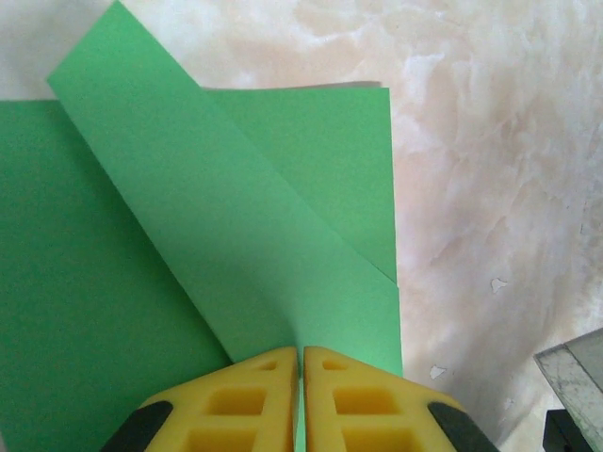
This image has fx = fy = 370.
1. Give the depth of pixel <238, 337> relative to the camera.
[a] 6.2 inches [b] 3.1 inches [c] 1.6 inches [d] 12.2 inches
b
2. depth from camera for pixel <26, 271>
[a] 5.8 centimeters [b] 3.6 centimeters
a
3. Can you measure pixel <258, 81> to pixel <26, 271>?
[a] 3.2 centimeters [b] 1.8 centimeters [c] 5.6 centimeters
c
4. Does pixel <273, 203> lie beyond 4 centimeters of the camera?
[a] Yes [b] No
a
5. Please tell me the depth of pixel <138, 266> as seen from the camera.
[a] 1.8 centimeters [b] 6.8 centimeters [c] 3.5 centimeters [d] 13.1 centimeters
b
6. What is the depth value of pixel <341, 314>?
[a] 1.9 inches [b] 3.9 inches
b
